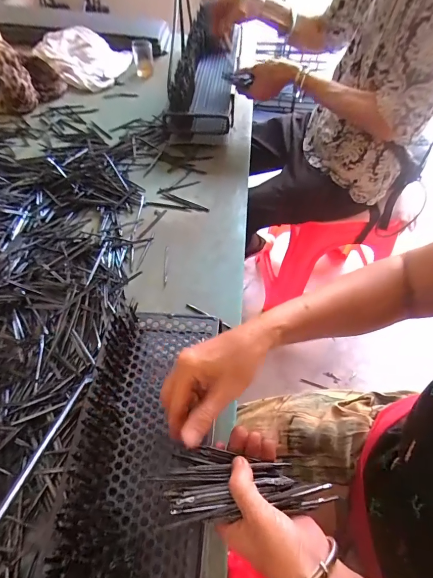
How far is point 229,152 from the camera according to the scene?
810mm

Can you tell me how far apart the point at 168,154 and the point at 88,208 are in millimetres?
248

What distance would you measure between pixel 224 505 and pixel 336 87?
2.565 ft

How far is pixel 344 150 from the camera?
31.96 inches

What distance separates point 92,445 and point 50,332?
239 millimetres

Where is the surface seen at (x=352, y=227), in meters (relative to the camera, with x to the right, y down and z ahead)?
(0.387, -0.168, 0.941)

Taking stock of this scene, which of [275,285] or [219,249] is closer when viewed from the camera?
[219,249]

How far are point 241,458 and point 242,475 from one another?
0.017m

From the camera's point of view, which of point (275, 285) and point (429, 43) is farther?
point (275, 285)

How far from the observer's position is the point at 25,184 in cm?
69.8

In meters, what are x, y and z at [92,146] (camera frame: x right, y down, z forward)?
(-0.293, -0.332, 0.820)

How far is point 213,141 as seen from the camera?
2.650 feet

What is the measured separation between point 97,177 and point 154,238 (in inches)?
7.67

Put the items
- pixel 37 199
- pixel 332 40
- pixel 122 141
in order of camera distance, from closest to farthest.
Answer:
pixel 37 199
pixel 122 141
pixel 332 40

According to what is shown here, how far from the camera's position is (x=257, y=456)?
29.7 centimetres

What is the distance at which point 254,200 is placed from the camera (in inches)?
34.27

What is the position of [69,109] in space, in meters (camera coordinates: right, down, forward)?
(-0.392, -0.473, 0.939)

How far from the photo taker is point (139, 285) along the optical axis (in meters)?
0.563

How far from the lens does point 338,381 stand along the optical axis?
3.684 ft

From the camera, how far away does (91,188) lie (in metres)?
0.700

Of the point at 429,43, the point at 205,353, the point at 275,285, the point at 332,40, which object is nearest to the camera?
the point at 205,353

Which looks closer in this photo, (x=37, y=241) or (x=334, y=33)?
(x=37, y=241)

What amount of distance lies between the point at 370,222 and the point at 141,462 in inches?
33.84
